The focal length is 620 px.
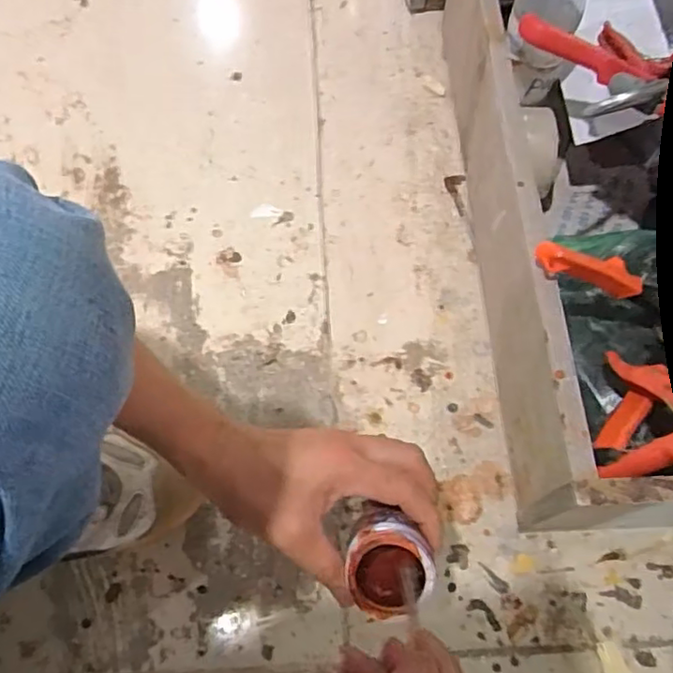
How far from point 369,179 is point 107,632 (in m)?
0.52

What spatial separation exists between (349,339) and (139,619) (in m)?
0.31

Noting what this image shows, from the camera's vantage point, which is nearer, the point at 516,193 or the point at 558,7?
the point at 516,193

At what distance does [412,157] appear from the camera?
0.71m

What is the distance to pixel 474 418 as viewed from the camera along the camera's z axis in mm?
588

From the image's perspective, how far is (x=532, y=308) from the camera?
0.48 meters

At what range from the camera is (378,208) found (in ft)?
2.25

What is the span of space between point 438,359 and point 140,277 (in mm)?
321

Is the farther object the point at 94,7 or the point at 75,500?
the point at 94,7

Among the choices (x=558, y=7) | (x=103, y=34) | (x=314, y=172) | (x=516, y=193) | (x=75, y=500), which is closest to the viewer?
(x=75, y=500)

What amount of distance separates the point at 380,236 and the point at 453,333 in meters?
0.14

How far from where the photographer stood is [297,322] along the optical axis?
63.0cm

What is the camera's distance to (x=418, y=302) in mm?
638

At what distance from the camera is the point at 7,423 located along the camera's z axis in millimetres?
164

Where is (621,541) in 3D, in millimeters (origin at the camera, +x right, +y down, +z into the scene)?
(247, 177, 538)

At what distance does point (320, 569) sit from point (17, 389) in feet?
0.87

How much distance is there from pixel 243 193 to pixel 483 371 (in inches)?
12.88

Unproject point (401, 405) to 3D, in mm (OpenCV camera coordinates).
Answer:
(62, 66, 595)

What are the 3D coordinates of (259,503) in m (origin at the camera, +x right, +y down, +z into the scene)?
(-0.047, 0.101, 0.375)

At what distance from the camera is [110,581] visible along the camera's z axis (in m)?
0.53

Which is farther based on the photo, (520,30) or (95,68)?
(95,68)

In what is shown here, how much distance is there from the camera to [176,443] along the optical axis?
0.38 metres

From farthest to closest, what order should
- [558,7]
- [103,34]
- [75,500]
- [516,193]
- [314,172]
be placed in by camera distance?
[103,34]
[314,172]
[558,7]
[516,193]
[75,500]
